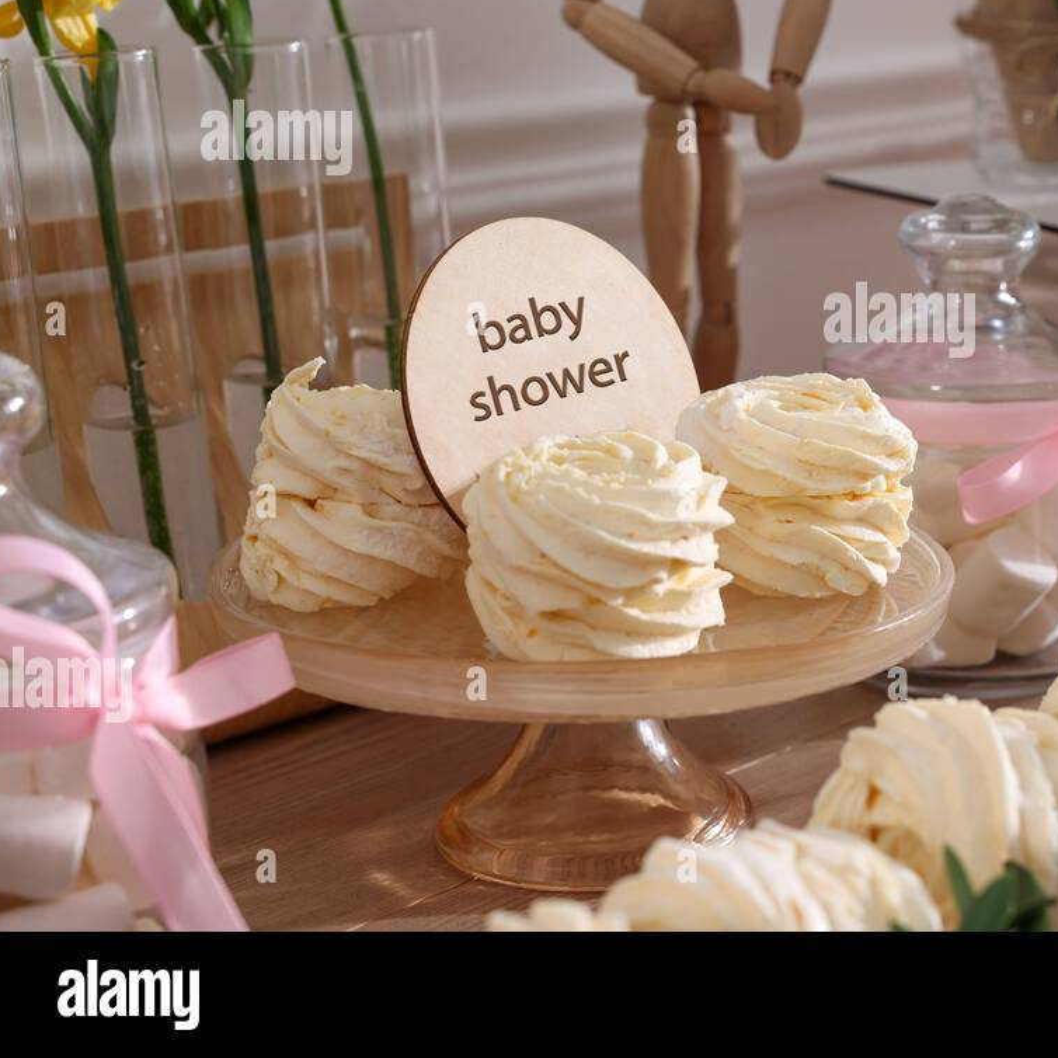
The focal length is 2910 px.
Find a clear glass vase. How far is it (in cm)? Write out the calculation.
Location: (119, 312)
Endpoints: (80, 61), (190, 597)
Span in the image = sqrt((190 - 80)^2 + (597 - 61)^2) = 547 px
Actual span: about 16.2 cm
Distance = focal length * actual span / span in the image = 2910 * 16.2 / 547 = 86.2 cm
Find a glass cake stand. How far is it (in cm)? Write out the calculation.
Location: (588, 706)
Endpoints: (232, 634), (928, 640)
Span in the image = sqrt((928 - 232)^2 + (640 - 634)^2) = 696 px
Actual span: about 18.2 cm
Distance = focal length * actual span / span in the image = 2910 * 18.2 / 696 = 76.1 cm
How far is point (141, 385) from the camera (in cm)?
86.8
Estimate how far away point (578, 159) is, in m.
1.106
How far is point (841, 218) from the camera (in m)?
1.215
